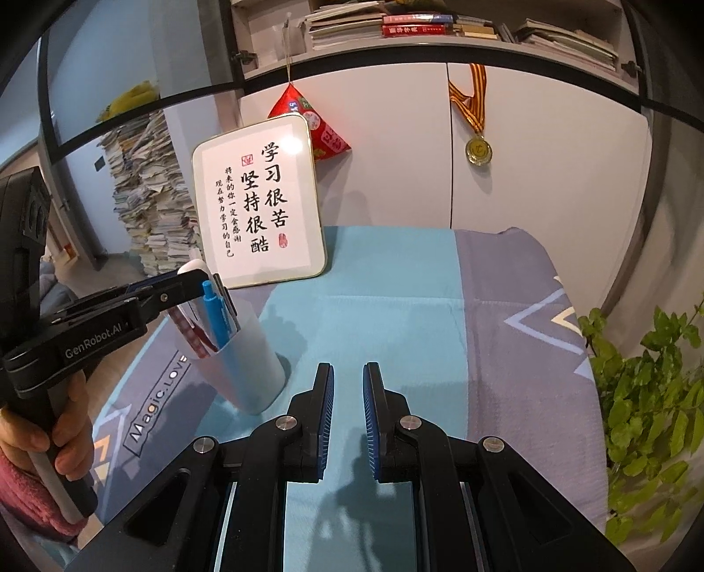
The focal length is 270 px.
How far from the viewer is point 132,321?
0.10m

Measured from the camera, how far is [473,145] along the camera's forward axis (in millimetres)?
461

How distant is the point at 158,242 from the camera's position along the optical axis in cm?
114.8

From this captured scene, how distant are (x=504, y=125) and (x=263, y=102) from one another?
1.859ft

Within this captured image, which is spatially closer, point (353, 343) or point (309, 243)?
point (353, 343)

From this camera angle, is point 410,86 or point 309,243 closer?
point 309,243

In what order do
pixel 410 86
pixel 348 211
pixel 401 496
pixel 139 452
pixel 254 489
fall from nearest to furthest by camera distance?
pixel 254 489 < pixel 401 496 < pixel 139 452 < pixel 410 86 < pixel 348 211

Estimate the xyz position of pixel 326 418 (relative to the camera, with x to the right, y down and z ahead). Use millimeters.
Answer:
(-8, 40, 85)

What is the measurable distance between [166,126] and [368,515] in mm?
1135

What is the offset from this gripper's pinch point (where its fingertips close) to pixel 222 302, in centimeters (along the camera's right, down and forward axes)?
(-8.8, -3.5, 4.3)

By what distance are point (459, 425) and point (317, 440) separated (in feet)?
0.59

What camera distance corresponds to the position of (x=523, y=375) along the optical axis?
0.729ft

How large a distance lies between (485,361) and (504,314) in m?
0.07

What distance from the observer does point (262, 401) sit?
0.24 metres

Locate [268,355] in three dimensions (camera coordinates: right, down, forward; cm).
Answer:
(-7.2, 4.9, 23.1)

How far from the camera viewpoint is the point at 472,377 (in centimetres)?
23.5

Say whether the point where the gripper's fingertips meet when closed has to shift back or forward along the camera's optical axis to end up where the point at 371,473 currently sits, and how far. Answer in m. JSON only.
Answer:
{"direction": "forward", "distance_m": 0.057}

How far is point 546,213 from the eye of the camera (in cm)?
49.9

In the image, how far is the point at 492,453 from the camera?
0.06 metres

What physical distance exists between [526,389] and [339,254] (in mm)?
320

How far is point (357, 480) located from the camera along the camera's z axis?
182mm

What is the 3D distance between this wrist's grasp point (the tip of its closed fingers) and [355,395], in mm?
126

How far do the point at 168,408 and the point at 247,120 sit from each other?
0.69m

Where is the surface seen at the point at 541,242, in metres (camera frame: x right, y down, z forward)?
(0.484, -0.147, 0.549)

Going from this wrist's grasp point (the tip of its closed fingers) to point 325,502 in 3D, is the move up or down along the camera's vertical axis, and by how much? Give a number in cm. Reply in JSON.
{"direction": "down", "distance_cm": 12.3}

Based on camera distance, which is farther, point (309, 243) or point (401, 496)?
point (309, 243)

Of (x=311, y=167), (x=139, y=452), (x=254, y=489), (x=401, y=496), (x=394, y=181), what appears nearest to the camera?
(x=254, y=489)
